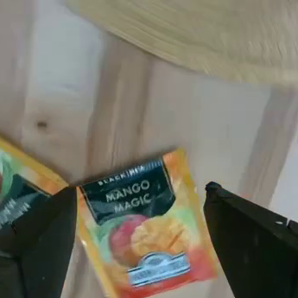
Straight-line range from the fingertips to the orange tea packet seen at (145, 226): 4.2 cm.
